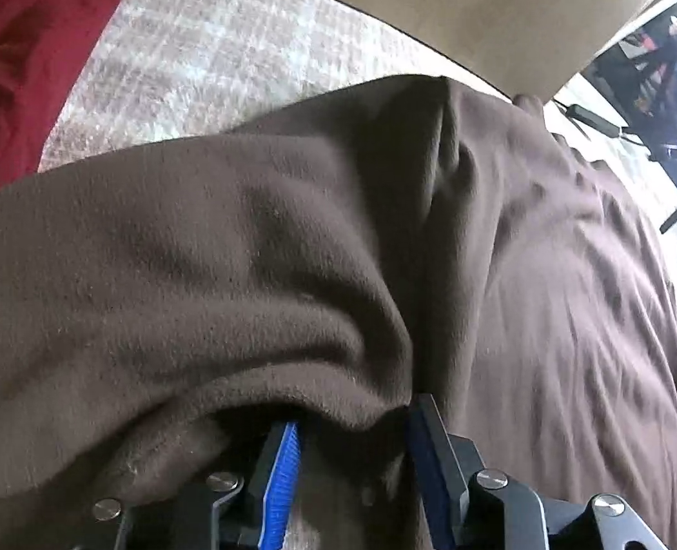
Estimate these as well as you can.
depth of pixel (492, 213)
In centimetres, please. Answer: around 16.5 centimetres
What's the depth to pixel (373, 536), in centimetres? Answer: around 10.9 centimetres
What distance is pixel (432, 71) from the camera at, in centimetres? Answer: around 22.9 centimetres
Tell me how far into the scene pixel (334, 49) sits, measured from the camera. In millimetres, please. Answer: around 195 millimetres
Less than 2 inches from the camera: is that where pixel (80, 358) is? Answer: no
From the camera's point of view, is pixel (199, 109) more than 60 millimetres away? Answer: yes
